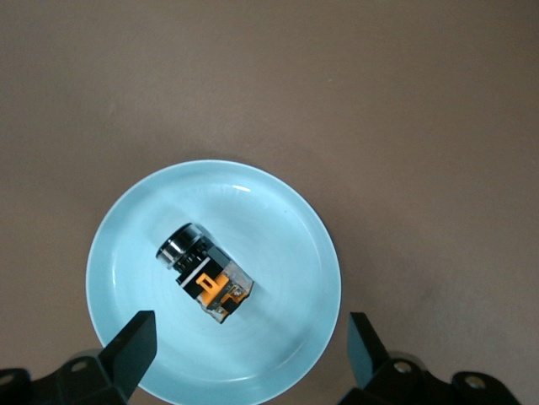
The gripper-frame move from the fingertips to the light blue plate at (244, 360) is 1 centimetre to the left, 7 centimetres down and 8 centimetres forward.
